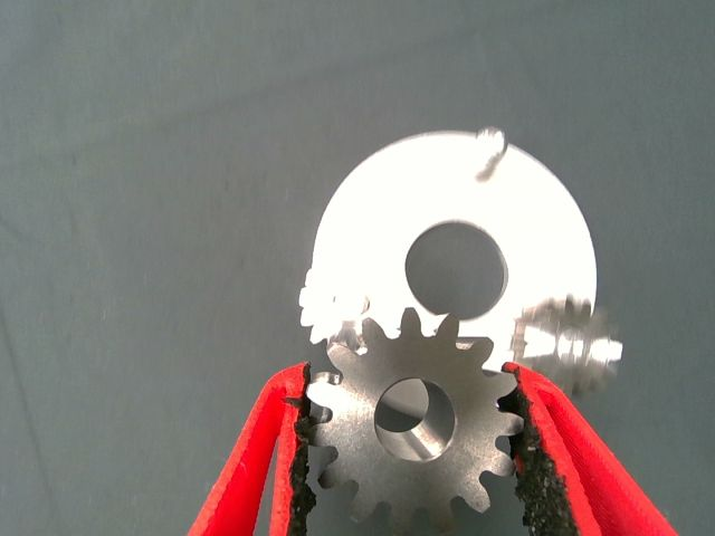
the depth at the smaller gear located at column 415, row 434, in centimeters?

9.0

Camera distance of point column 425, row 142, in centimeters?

21.6

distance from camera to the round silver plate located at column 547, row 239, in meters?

0.220

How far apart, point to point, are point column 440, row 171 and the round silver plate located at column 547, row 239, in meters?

0.064

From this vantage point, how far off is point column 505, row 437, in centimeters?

8.5

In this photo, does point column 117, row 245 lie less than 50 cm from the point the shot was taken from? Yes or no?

Yes.

